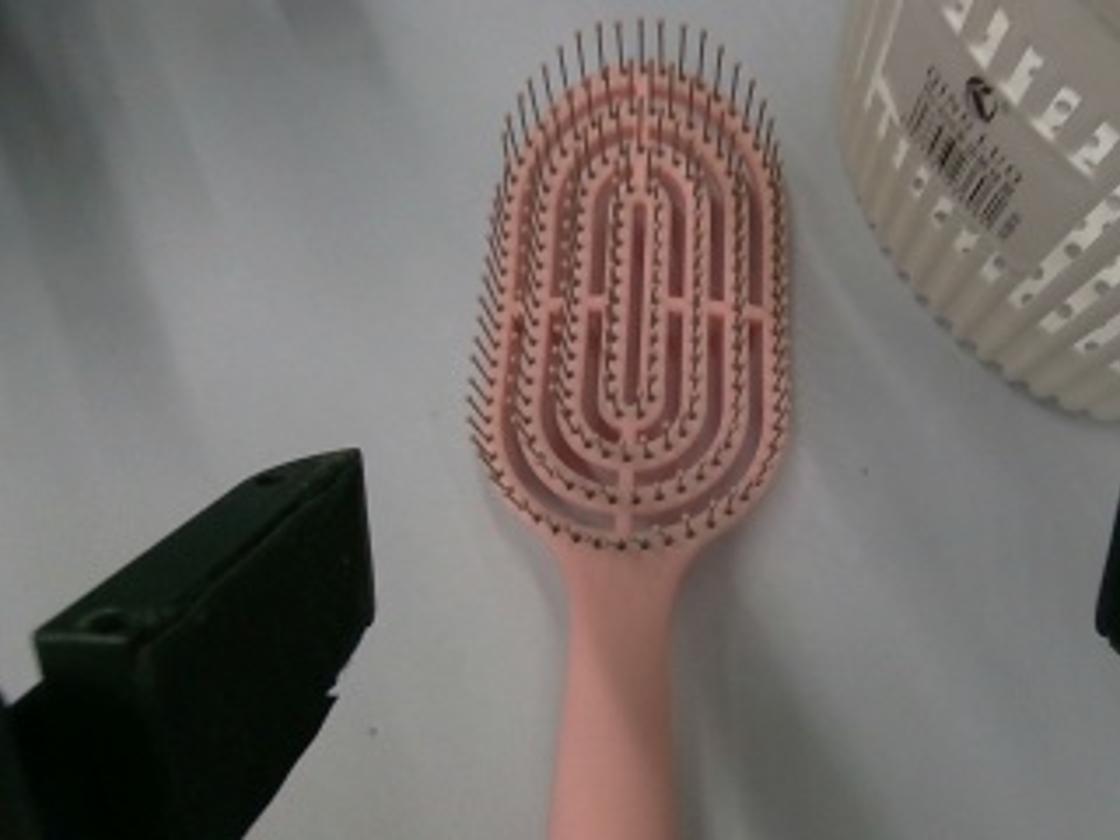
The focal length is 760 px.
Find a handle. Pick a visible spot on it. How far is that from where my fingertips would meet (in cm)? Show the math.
Where the fingertips would meet: at (717, 464), depth ~ 11.2 cm
Handle: at (614, 803), depth ~ 14.1 cm
Ahead = object depth - fingertip depth = 14.1 - 11.2 = 2.9 cm
Right of the fingertips ~ -1.7 cm
Down from the fingertips ~ 6.5 cm
Straight-line distance = sqrt(ahead**2 + right**2 + down**2) = sqrt(2.9**2 + (-1.7)**2 + 6.5**2) = 7.3 cm
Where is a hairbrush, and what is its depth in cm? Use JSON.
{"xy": [628, 400], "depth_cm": 17.2}
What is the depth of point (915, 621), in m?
0.171
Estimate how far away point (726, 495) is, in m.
0.166
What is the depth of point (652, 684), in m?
0.149
